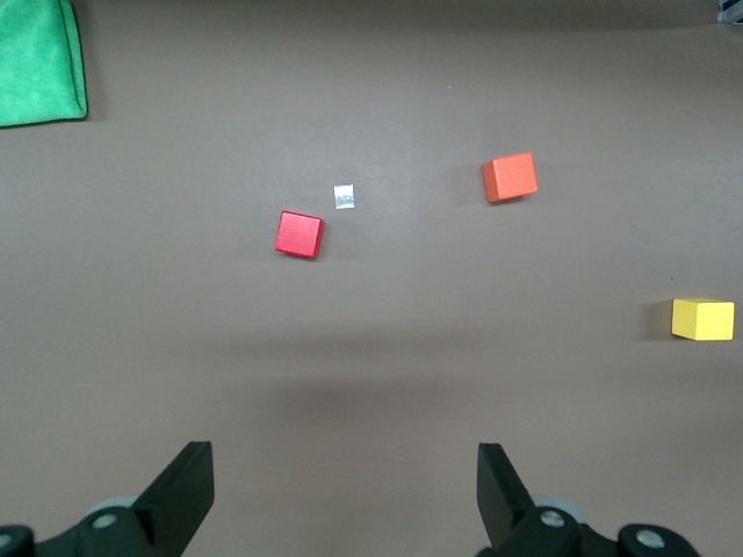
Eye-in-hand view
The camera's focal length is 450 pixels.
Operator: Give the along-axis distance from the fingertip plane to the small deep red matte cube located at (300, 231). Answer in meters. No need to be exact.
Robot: 0.39 meters from the fingertips.
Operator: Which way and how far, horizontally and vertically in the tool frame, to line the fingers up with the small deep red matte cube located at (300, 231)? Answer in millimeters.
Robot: It's 81 millimeters left and 91 millimeters up.
